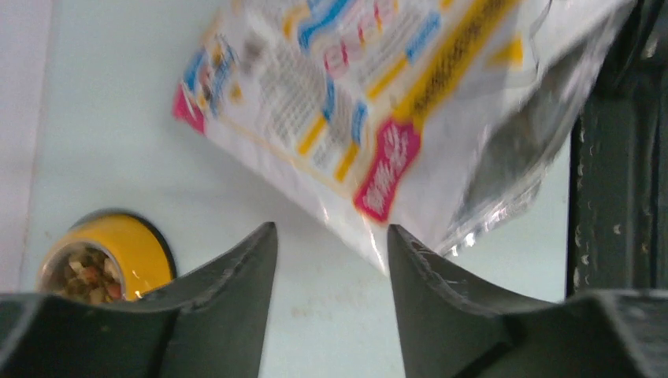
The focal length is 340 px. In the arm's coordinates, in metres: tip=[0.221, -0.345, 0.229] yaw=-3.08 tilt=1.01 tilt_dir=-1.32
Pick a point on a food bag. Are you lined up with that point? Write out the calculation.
Food bag: pixel (360, 96)
Where the gripper would land if it went straight down: (372, 226)
Offset right in the image ≈ -0.002 m
Offset up in the image ≈ 0.088 m
Image right, in the arm's axes = (cos(yaw), sin(yaw)) = (cos(-3.08), sin(-3.08)) = (-0.998, -0.062)
Image up, in the arm's axes = (-sin(yaw), cos(yaw)) = (0.062, -0.998)
Move = offset right × image right + offset up × image up = -0.002 × (-0.998, -0.062) + 0.088 × (0.062, -0.998) = (0.007, -0.088) m
Target = tip + move = (0.221, -0.345) + (0.007, -0.088) = (0.228, -0.433) m
Distance to move = √(0.007² + (-0.088)²) = 0.088 m
Lined up (within 0.02 m)? 0.088 ≥ 0.02, so no
